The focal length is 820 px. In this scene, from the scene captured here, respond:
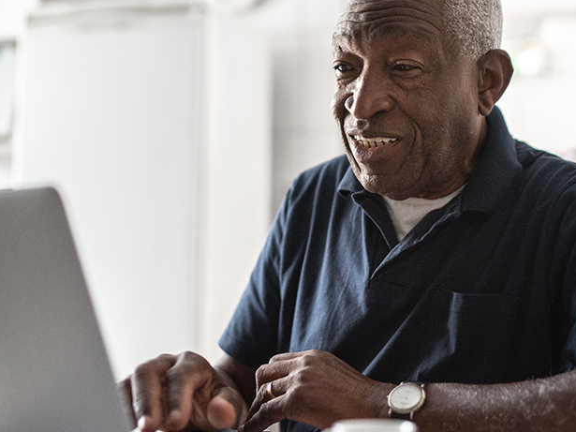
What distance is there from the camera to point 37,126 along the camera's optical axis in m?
2.94

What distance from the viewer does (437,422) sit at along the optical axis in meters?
0.85

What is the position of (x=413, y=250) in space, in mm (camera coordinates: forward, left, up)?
(1148, -177, -49)

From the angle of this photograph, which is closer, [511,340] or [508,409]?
[508,409]

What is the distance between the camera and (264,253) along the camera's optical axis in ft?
4.48

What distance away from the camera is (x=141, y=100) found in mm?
2791

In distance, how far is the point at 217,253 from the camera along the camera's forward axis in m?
2.78

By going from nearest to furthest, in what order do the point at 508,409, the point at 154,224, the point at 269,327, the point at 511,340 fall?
the point at 508,409 → the point at 511,340 → the point at 269,327 → the point at 154,224

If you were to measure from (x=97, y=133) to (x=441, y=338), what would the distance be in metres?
2.01

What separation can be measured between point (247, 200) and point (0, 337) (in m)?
2.30

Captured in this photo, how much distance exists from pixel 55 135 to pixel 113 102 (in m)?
0.26

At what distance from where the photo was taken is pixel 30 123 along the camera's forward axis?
116 inches

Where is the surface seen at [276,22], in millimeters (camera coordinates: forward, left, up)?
(3242, 43, 760)

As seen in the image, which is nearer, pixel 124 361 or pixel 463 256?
pixel 463 256

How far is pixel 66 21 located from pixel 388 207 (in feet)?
6.61

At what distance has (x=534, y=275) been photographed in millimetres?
1069

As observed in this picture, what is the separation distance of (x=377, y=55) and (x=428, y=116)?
0.11m

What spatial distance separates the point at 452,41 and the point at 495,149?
17cm

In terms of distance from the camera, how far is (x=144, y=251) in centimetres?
278

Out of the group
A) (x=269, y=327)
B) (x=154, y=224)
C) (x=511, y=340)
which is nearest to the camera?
(x=511, y=340)

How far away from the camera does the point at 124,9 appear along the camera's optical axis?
2817 millimetres

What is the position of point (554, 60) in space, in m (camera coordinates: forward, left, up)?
(5.55, -1.83, 1.06)

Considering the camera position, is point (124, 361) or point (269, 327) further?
point (124, 361)
